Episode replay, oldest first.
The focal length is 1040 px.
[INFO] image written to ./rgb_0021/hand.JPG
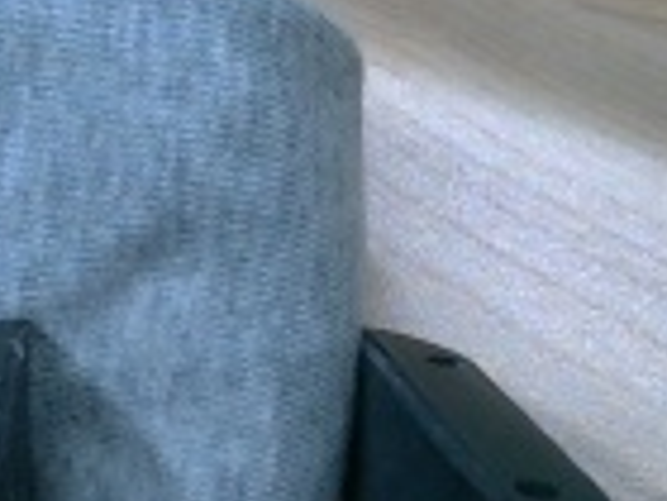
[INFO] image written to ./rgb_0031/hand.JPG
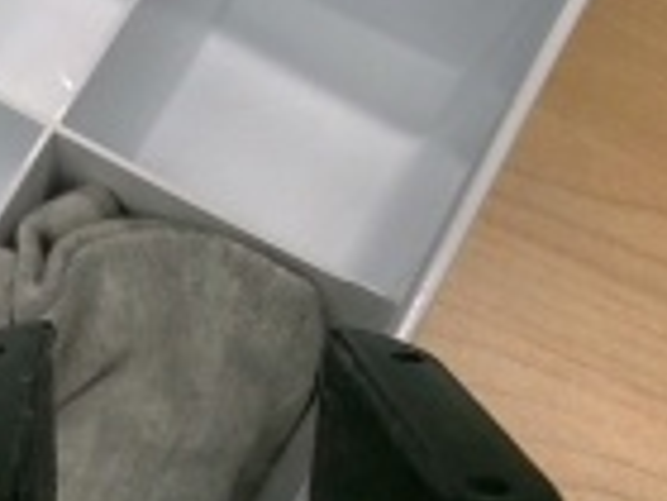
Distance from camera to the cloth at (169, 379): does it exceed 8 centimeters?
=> yep
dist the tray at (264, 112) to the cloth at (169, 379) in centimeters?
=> 9.6
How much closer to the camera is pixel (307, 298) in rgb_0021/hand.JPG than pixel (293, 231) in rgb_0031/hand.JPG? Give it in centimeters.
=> 13.4
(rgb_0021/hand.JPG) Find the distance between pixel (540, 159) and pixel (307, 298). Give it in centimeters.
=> 5.3
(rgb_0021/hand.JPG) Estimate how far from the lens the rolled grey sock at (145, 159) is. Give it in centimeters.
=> 8.5
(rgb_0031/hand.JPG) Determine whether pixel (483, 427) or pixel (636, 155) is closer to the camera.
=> pixel (483, 427)
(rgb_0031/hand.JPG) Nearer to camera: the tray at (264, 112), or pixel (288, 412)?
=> pixel (288, 412)
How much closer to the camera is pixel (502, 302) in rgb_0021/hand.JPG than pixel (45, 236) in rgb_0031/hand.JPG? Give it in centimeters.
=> 3.6
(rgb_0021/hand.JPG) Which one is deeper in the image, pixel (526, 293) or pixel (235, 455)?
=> pixel (526, 293)
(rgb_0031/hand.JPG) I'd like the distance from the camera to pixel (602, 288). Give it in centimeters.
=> 23.5
